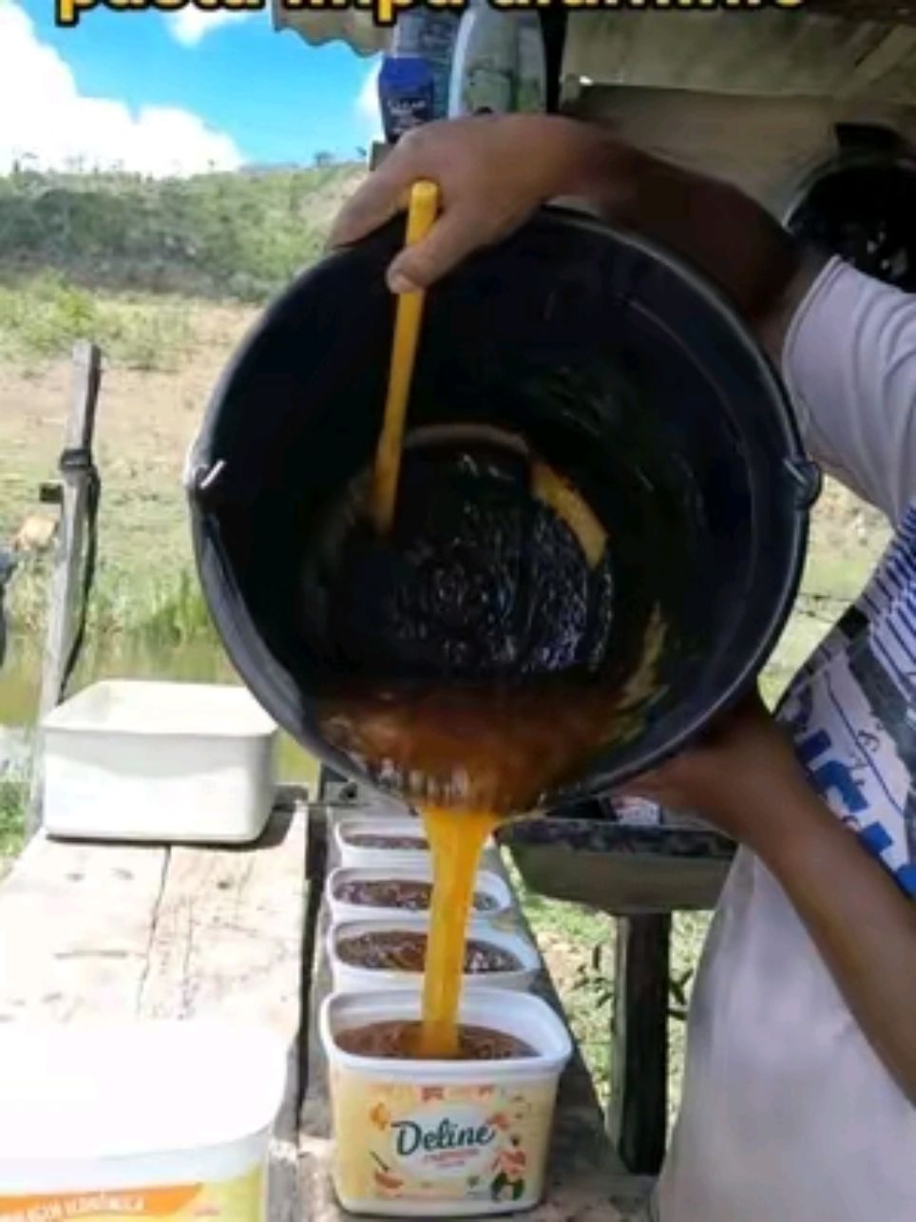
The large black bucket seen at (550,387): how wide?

0.28 m

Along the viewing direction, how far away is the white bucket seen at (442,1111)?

1.55 m

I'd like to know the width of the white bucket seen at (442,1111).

0.12 m

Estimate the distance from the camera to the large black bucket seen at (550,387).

1.47 m

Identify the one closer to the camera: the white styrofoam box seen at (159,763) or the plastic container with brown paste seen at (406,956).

the plastic container with brown paste

